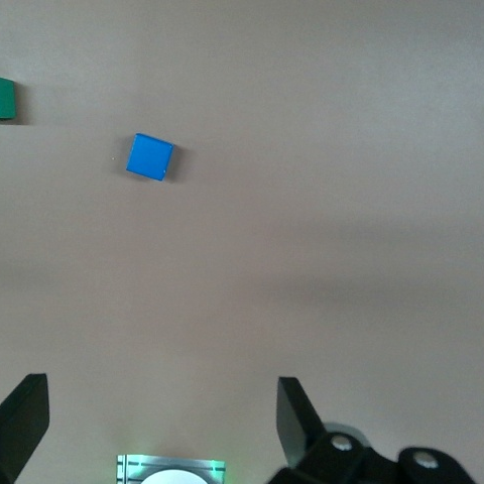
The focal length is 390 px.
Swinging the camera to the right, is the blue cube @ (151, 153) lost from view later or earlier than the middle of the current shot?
earlier
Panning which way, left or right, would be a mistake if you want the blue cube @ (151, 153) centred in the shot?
right
